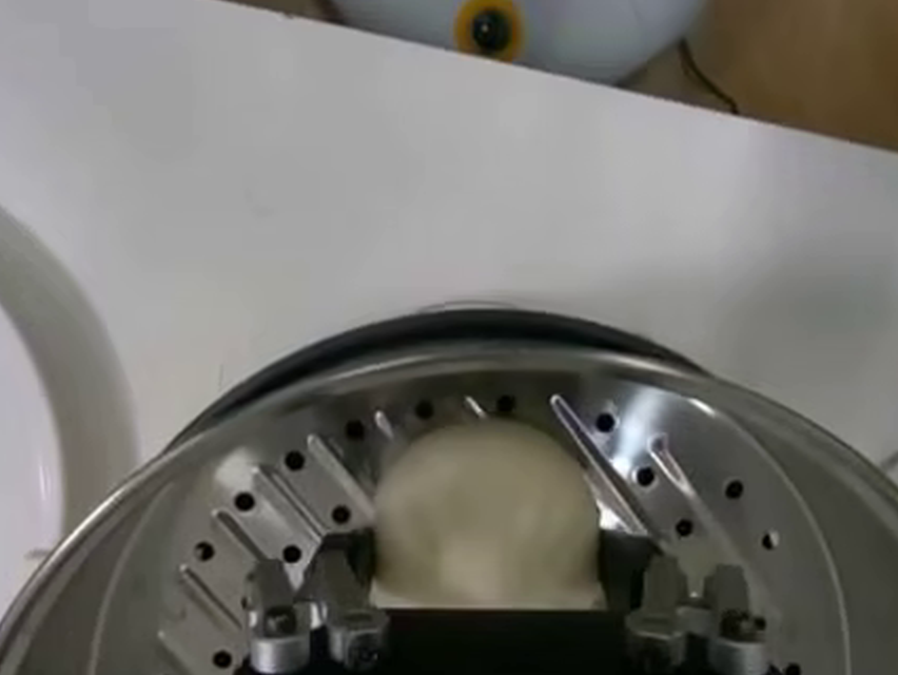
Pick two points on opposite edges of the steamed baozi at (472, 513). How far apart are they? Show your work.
Physical span ≈ 7.5 cm
Edge pixels: (374, 513), (597, 513)
Span in the image = 597 − 374 = 223 px
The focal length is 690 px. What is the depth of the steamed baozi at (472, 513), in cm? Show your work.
Distance from the camera = focal length × physical span ÷ span in the image = 690 × 7.5 ÷ 223 = 23.2 cm
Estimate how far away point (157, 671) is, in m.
0.25
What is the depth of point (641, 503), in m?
0.25
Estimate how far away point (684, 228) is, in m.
0.38
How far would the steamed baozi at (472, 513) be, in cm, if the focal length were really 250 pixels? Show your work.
Distance from the camera = focal length × physical span ÷ span in the image = 250 × 7.5 ÷ 223 = 8.4 cm
